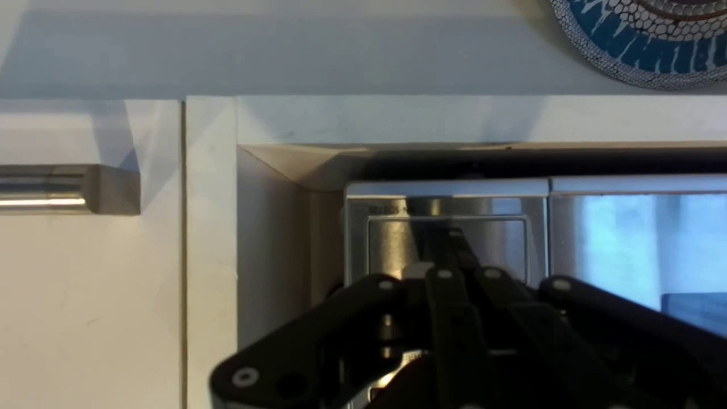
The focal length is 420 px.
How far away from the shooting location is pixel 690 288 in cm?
17.5

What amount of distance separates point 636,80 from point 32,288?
670 millimetres

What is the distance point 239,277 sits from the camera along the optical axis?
0.165 m

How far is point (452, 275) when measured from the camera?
0.124 m

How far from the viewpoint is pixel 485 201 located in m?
0.173

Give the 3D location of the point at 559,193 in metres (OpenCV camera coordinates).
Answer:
(0.080, -0.005, 0.174)

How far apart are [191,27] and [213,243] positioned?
49.2 centimetres

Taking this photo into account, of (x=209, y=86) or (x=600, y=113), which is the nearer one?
(x=600, y=113)

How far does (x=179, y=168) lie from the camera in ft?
0.533

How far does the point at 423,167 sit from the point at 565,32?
1.484ft

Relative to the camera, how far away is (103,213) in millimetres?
137

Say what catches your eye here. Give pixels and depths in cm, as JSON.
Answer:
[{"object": "button", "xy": [390, 241], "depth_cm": 17.3}]

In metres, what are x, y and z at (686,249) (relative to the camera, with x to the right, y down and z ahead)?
(0.135, 0.018, 0.176)

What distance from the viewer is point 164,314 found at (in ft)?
0.526

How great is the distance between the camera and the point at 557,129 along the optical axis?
168 millimetres

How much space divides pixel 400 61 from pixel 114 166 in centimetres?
48.6

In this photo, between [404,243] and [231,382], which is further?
[404,243]

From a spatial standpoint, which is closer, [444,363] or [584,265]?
[444,363]
